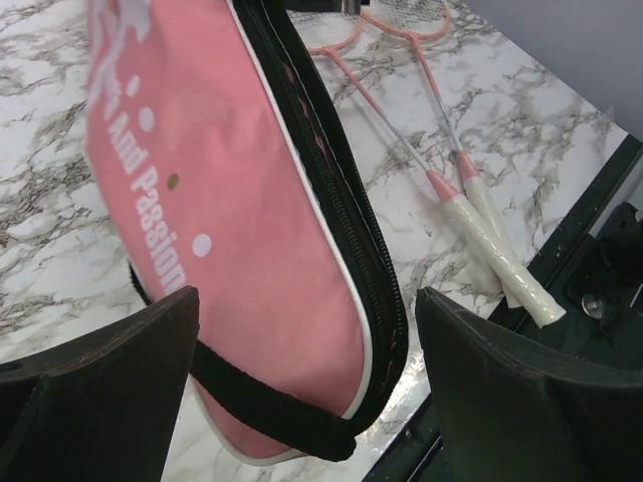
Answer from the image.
How far away does the spot at pixel 90,436 sit from the point where this was shot? Reply in plain English. Answer: Roughly 8.0 cm from the viewpoint.
How much farther into the scene does the spot at pixel 62,317 lie than the spot at pixel 238,401? Reply in plain English. Answer: I'd say 16.1 cm.
So how far away from us is the spot at pixel 216,105 in this picture? Reply in plain English. Answer: About 19.0 cm from the camera.
What's the camera's distance to the spot at pixel 552,269? Reply in plain English. Answer: Maybe 47.1 cm.
Out of the spot at pixel 403,265 and the spot at pixel 133,337, which one is the farther away? Reply in plain English. Answer: My answer is the spot at pixel 403,265.
